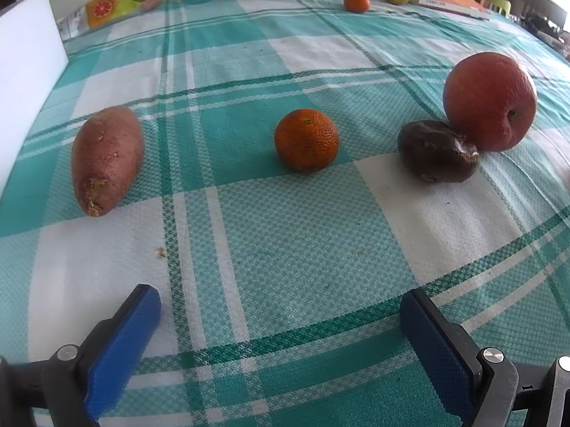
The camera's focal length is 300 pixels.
(1) Once the image is turned upside down by a half-turn rotation, is the apple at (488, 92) on the left or right of the tangerine at (305, 136)? Format: JSON
Solution: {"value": "left"}
(2) Which side of the apple needs a block so the tangerine at (305, 136) can't slide sideways into it, right or left, from the camera's view? Format: JSON
Solution: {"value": "left"}
